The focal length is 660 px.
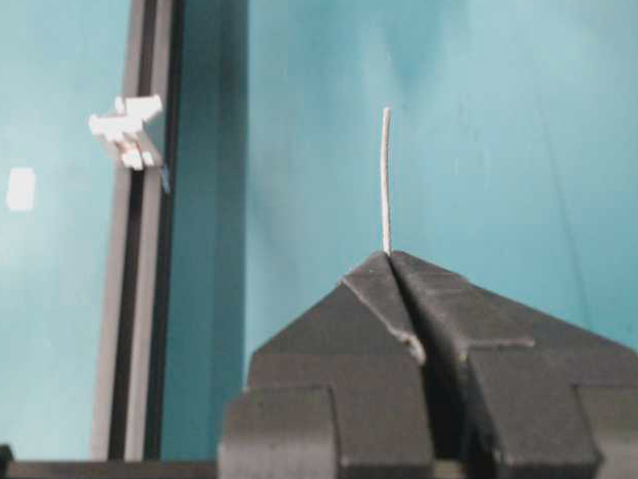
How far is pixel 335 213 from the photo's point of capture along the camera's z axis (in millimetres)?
295

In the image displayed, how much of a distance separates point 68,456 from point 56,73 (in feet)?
0.612

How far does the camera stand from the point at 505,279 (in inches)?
10.95

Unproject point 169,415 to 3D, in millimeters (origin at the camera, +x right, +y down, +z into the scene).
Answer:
(-60, 71, 268)

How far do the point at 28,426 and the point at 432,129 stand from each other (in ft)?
0.712

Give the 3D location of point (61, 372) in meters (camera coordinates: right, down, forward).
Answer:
(-0.108, 0.056, 0.278)

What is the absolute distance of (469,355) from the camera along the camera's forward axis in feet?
0.277

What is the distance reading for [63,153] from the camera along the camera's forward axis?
31.6 centimetres

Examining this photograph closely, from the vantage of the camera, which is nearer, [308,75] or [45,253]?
[45,253]

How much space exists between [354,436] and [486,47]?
11.27 inches

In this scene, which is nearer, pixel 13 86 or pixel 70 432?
pixel 70 432

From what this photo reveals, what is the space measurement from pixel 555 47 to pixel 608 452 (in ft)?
0.940

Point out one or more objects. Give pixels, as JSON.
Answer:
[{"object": "thin pale grey wire", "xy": [384, 178]}]

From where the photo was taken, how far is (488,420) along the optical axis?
0.245 ft

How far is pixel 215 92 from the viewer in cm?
32.3

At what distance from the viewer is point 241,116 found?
1.039 feet

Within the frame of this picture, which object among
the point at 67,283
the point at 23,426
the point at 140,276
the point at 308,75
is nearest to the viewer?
the point at 140,276

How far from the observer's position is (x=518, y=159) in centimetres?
29.8
